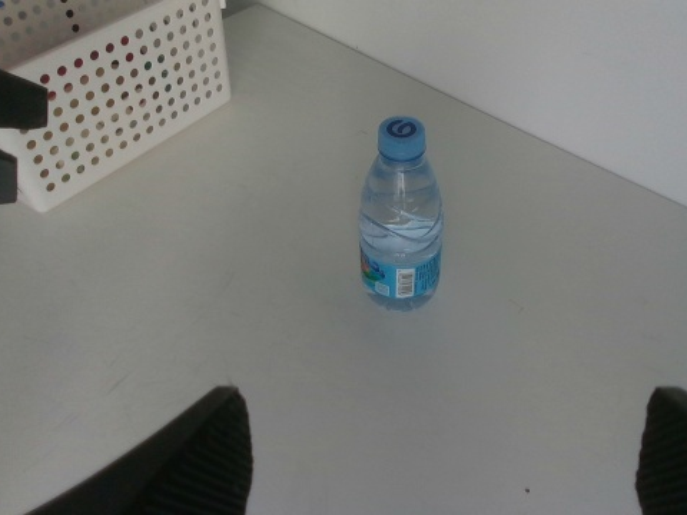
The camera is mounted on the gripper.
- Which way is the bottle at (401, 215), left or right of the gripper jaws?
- From what I can see, left.
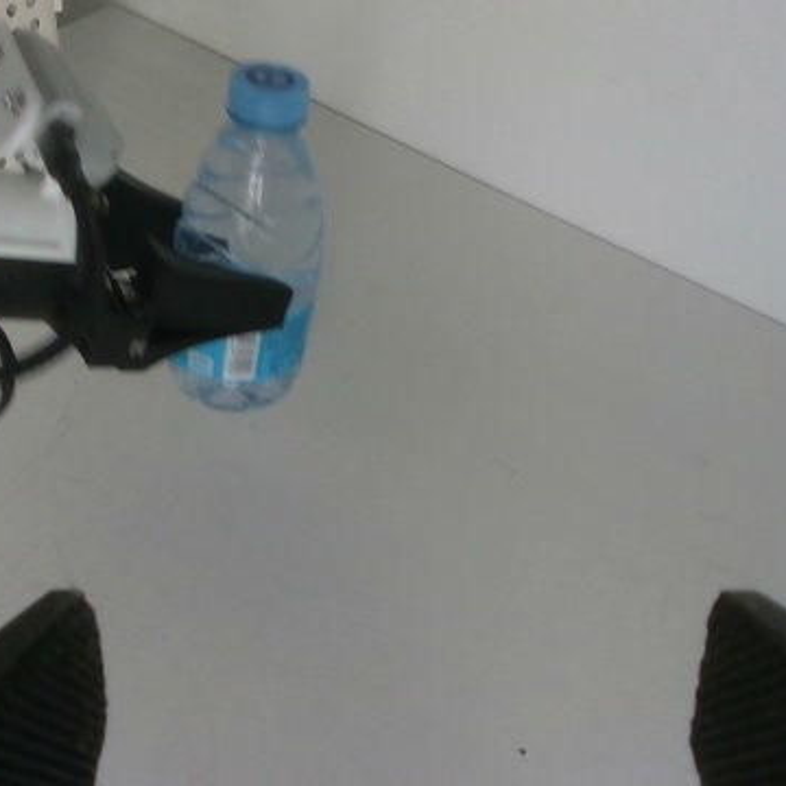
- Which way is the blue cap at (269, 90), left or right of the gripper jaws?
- From what I can see, left.
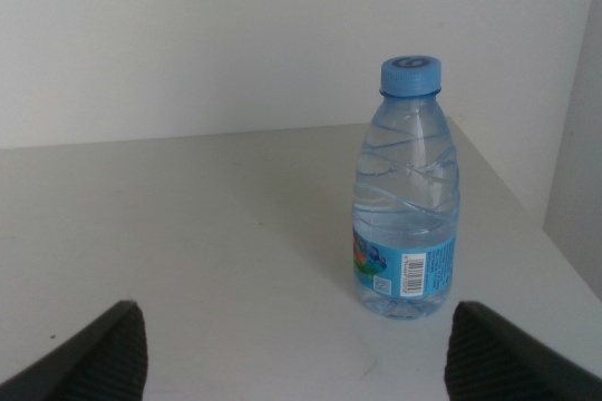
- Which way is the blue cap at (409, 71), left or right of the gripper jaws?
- From what I can see, right.
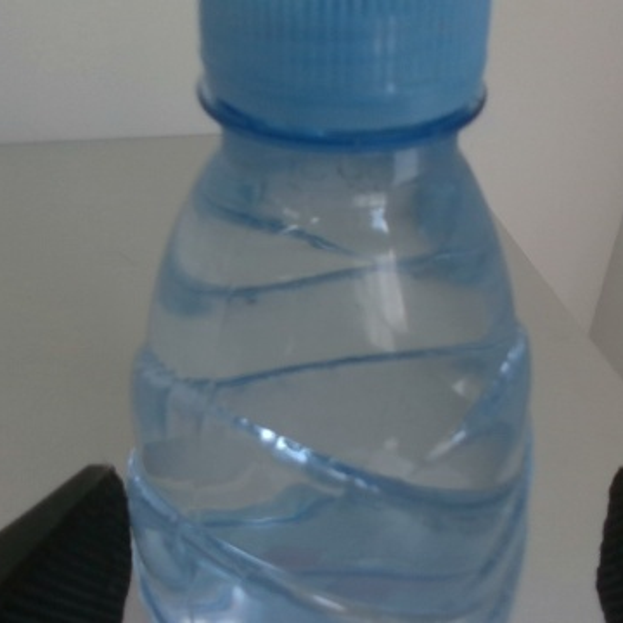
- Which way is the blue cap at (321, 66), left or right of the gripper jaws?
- From what I can see, left.
